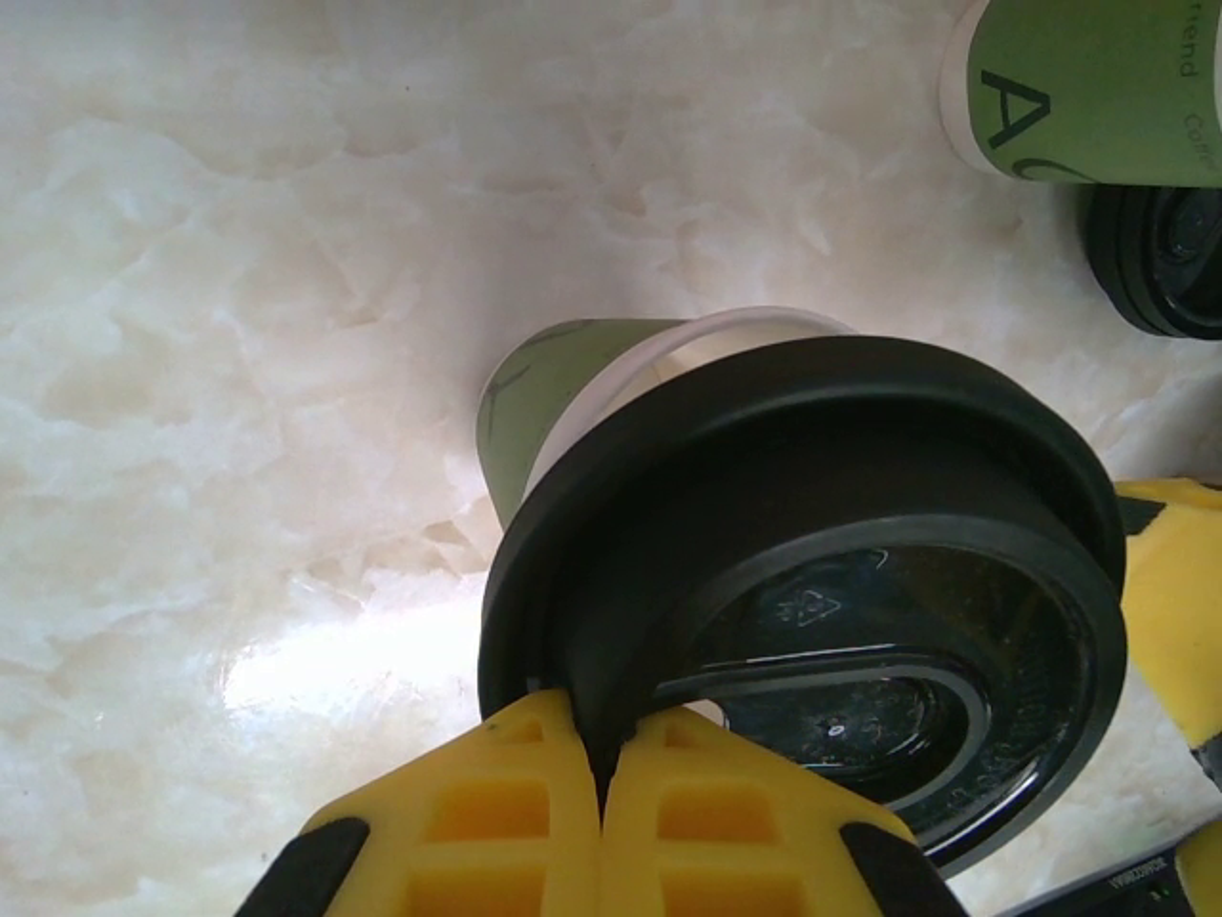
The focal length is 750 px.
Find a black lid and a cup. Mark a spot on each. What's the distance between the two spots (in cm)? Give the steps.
Black lid: at (846, 539), depth: about 7.4 cm
Cup: at (1083, 90), depth: about 20.3 cm
Offset across the image: about 15.4 cm
Depth offset = 20.3 - 7.4 = 12.9 cm
Total distance = sqrt(offset across the image^2 + depth offset^2) = sqrt(15.4^2 + 12.9^2) = 20.1 cm
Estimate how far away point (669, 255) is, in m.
0.24
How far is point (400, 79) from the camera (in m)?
0.20
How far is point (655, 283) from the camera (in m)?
0.24
